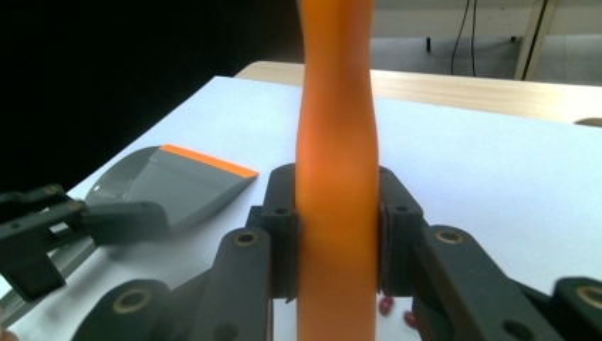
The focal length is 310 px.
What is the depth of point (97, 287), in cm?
29.2
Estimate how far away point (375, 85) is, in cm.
45.0
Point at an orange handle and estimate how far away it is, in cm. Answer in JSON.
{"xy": [337, 145], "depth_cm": 7.9}
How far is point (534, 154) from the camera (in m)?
0.280
